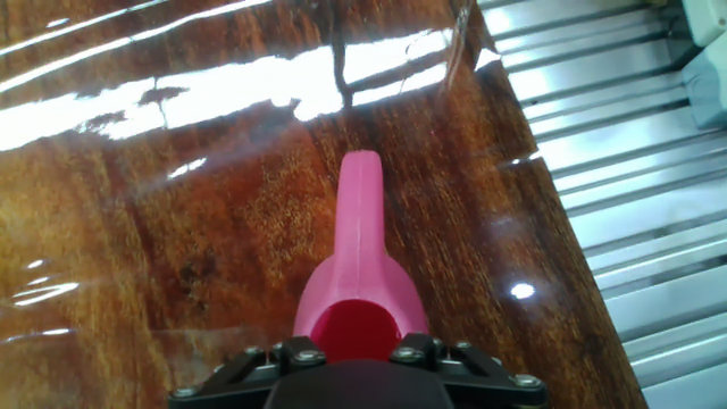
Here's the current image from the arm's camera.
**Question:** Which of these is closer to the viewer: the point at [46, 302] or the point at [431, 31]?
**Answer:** point at [46, 302]

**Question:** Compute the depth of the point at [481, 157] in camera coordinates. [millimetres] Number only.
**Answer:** 505

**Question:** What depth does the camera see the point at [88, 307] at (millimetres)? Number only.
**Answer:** 455

